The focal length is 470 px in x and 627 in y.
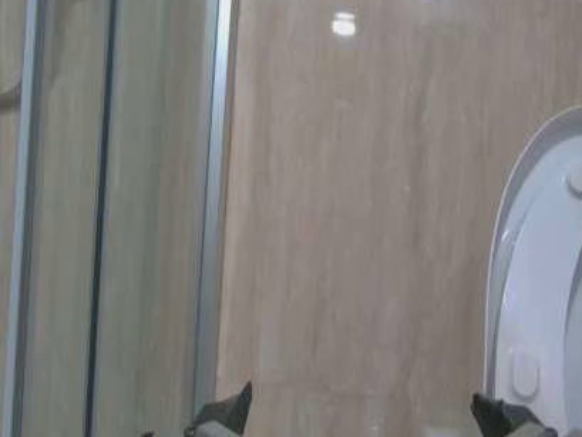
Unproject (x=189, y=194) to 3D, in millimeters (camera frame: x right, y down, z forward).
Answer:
(-166, -29, 790)

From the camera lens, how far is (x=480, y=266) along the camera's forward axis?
2.727 feet

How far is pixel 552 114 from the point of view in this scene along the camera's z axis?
0.827 metres

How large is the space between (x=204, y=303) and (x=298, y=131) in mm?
286

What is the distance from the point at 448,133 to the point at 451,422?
0.405 m

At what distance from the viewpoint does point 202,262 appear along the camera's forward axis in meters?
0.799

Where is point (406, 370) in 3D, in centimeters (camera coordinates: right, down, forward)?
(21.0, 21.1, 82.8)

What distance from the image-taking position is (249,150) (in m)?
0.863

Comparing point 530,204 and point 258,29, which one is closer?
point 530,204

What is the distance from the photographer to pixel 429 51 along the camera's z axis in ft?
2.822

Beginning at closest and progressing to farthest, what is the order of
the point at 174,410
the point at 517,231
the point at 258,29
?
the point at 517,231
the point at 174,410
the point at 258,29

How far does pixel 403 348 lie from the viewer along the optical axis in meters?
0.830

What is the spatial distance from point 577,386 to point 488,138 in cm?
40.7

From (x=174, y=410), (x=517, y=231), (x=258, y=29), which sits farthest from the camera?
(x=258, y=29)

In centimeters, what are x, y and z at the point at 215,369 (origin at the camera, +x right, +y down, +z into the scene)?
(-13.2, 19.8, 81.4)

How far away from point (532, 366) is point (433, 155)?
0.419m

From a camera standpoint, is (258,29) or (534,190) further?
(258,29)

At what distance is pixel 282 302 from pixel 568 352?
0.472 metres

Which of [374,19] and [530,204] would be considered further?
[374,19]

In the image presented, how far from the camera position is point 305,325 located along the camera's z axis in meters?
0.836

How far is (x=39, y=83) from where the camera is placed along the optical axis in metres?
0.444

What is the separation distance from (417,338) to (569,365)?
31.6 centimetres

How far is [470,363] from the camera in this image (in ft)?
2.701
